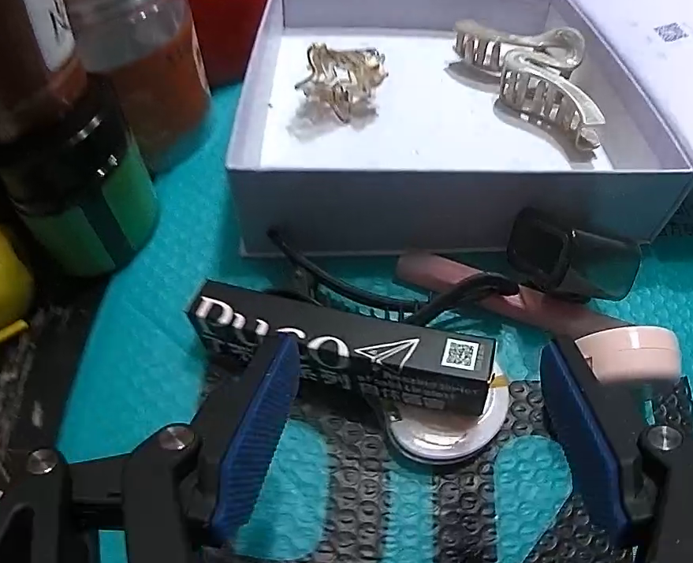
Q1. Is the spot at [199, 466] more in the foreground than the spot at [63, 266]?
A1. yep

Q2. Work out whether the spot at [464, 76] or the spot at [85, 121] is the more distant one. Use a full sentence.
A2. Out of the spot at [464, 76] and the spot at [85, 121], the one further from the camera is the spot at [464, 76].

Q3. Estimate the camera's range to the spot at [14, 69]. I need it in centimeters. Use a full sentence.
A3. In this image, the depth of the spot at [14, 69] is roughly 15cm.

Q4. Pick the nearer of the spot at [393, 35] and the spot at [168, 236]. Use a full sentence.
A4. In this photo, of the spot at [393, 35] and the spot at [168, 236], the one closer to the camera is the spot at [168, 236].

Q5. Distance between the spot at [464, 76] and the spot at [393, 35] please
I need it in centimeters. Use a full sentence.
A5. As the crow flies, the spot at [464, 76] to the spot at [393, 35] is 7cm.

